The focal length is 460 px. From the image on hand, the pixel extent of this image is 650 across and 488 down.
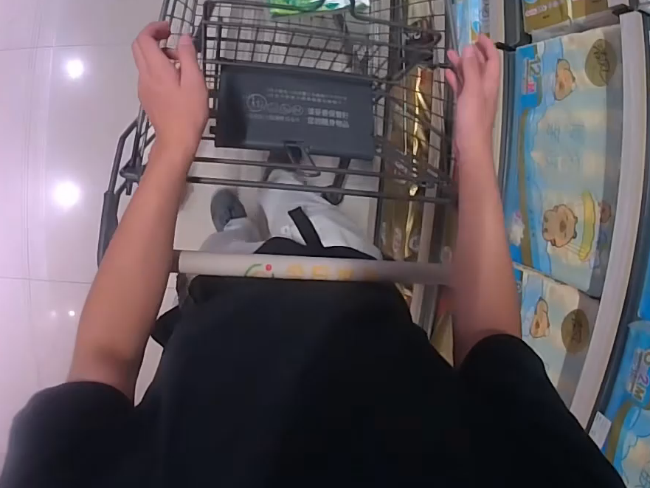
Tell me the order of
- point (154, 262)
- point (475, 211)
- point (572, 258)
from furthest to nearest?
point (572, 258), point (475, 211), point (154, 262)

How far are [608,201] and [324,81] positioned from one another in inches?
19.48

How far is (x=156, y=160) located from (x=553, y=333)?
697 mm

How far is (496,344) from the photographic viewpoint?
37.3cm

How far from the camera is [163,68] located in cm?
42.6

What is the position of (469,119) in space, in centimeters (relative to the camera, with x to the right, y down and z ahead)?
(16.7, -14.0, 48.8)

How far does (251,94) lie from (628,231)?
596 millimetres

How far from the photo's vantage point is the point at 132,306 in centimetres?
40.3

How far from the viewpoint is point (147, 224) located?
42.8 centimetres

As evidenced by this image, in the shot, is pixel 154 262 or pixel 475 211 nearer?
pixel 154 262

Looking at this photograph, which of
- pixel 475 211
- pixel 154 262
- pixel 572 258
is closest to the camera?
pixel 154 262

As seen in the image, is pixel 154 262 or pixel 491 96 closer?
pixel 154 262

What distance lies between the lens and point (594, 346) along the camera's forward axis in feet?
1.834

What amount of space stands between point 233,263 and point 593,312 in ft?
1.846

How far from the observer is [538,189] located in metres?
0.769

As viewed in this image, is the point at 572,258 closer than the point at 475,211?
No

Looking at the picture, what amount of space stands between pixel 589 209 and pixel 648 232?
12.9 cm

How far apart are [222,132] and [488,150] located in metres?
0.394

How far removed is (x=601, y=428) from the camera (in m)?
0.548

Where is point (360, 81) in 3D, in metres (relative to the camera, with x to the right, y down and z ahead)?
(0.066, -0.275, 0.740)

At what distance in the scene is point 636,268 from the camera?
1.728ft

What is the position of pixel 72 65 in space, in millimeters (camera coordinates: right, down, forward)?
(-2096, -1550, 3217)

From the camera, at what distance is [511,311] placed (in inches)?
17.85
